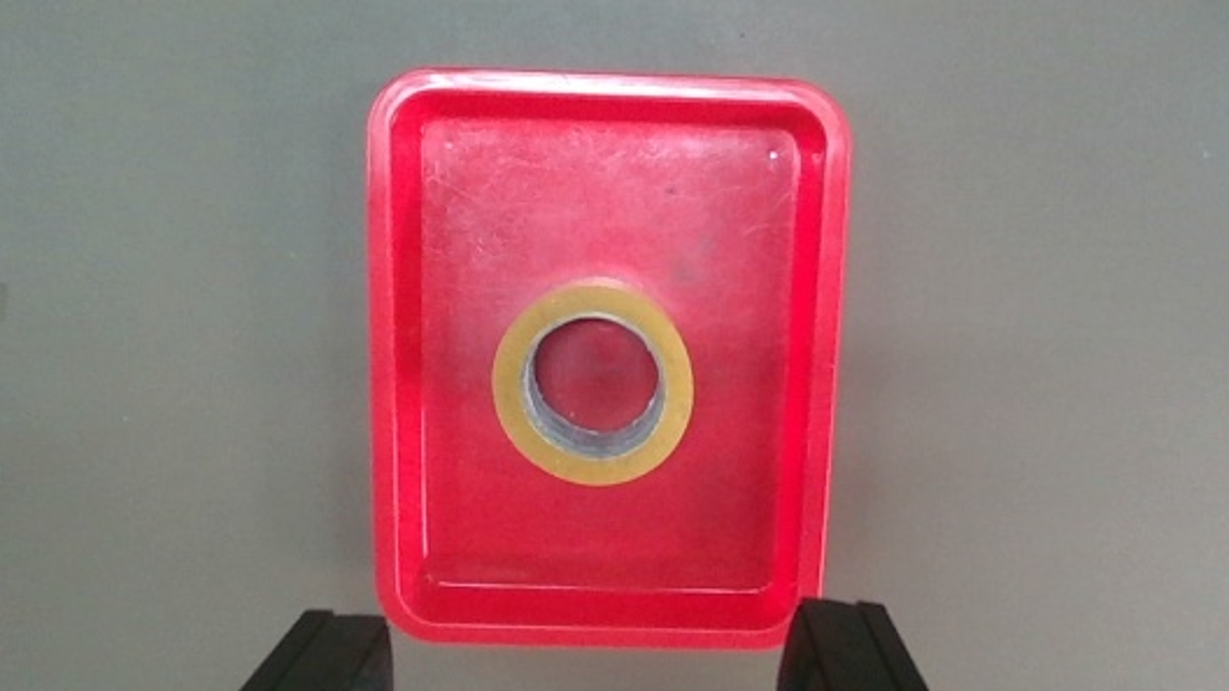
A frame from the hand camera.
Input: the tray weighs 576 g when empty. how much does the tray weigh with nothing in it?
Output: 576 g
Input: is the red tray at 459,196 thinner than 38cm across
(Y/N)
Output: Y
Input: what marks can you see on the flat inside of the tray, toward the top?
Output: there are light scratches and scuffs on it.
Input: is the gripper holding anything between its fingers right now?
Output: no, the fingers are apart and nothing is gripped between them.
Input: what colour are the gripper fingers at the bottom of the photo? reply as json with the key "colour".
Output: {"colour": "black"}
